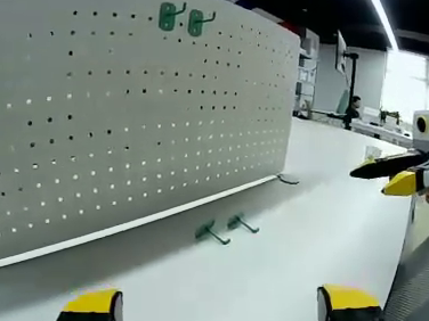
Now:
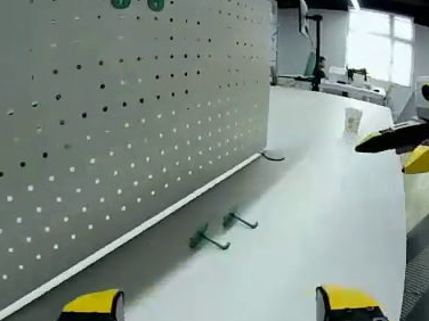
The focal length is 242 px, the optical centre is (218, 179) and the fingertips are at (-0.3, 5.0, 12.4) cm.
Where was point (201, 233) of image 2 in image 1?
[206, 228]
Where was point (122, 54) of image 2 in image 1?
[162, 67]
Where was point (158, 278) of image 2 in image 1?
[160, 258]
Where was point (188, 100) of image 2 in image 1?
[214, 115]
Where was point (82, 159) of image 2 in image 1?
[106, 148]
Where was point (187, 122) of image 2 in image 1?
[211, 134]
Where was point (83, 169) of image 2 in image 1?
[107, 155]
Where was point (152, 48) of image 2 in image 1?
[188, 66]
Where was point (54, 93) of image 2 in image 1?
[91, 90]
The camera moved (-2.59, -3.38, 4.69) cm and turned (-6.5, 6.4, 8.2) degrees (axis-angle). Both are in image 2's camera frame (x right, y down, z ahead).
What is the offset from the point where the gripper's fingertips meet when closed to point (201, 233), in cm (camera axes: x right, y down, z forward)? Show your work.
Same point in image 1: (206, 228)
Lens distortion: small
With the camera's turn undone = (206, 228) rotated by (6.5, -6.4, -8.2) degrees = (184, 203)
Parallax in y = 203 - 233 = -30 px
Pixels from centre = 203 - 179 = 24 px
Depth = (focal length · move down - pixels from centre · move ahead) / parallax = (242 · (-3.38) - 24 · 4.69) / (-30) = (-817.96 - 112.56) / (-30) = -930.52 / (-30) = 31.0 cm
Right of the camera ≈ -2.3 cm
Down from the camera ≈ 7.1 cm
From the fingertips = (right, down, depth) - fingertips = (-2.3, 7.1, 31.0) - (-0.3, 5.0, 12.4) = (-2.0, 2.1, 18.6) cm
Is that point where the fingertips would close? no
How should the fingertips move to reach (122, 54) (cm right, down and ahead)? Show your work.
Same point in image 1: (162, 67)
Lens distortion: too large to triangulate
Depth by eye ≈ 22.6 cm
Right of the camera ≈ -10.6 cm
Down from the camera ≈ -13.9 cm
From the fingertips = (right, down, depth) - fingertips = (-10.6, -13.9, 22.6) - (-0.3, 5.0, 12.4) = (-10.3, -18.9, 10.2) cm
Is that point where the fingertips would close? no
